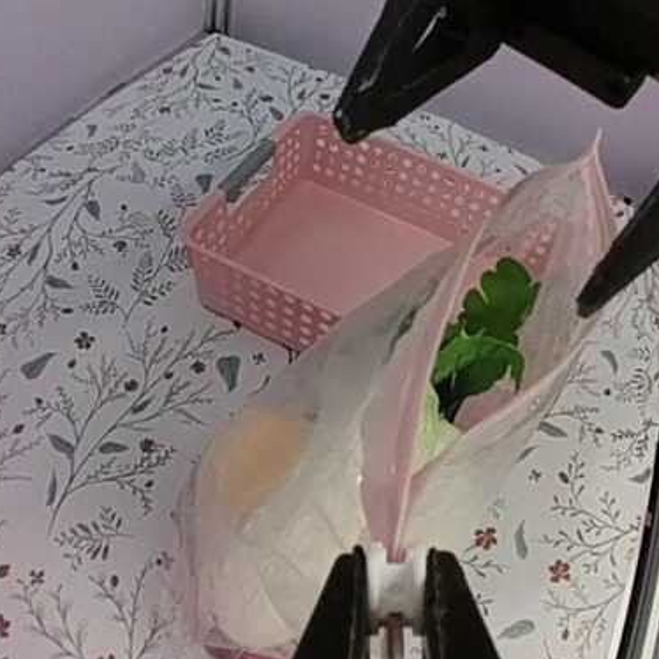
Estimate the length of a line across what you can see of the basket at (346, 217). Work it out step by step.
Actual size ≈ 23.7 cm
Opposite edges: (201, 302), (414, 151)
Size in pixels = √((414 − 201)² + (302 − 151)²) = 261 px
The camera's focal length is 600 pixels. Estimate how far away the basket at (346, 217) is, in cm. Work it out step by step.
Distance = focal length × actual size ÷ size in pixels = 600 × 23.7 ÷ 261 = 54.5 cm
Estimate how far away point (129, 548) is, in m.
0.35
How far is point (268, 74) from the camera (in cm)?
75.0
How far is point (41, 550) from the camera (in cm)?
33.1
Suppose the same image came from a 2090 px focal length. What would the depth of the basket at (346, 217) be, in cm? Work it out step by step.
Distance = focal length × actual size ÷ size in pixels = 2090 × 23.7 ÷ 261 = 189.8 cm
